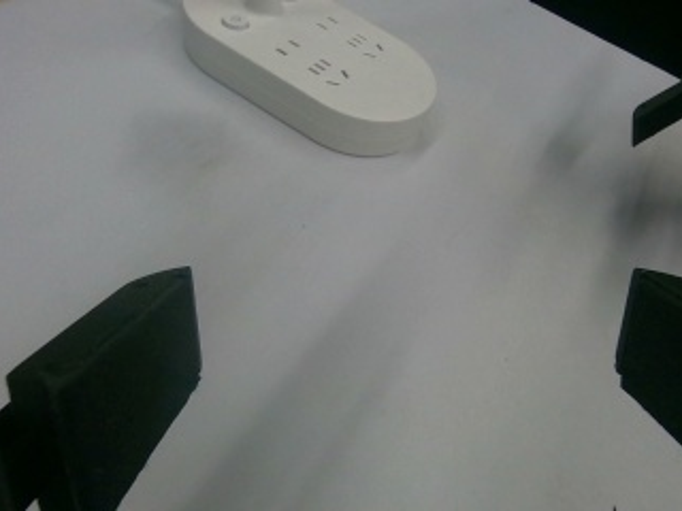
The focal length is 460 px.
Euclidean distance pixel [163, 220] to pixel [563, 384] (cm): 22
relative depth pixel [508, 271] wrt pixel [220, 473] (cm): 8
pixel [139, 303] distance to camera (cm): 8
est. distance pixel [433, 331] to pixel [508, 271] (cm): 7
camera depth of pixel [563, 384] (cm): 23
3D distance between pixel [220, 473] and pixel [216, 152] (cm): 17
